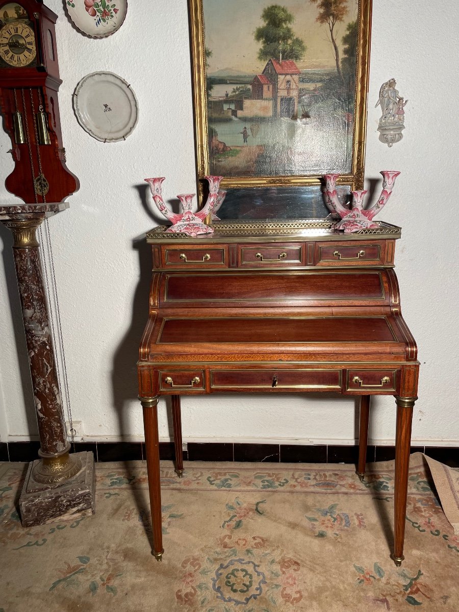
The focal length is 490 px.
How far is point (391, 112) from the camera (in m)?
2.508
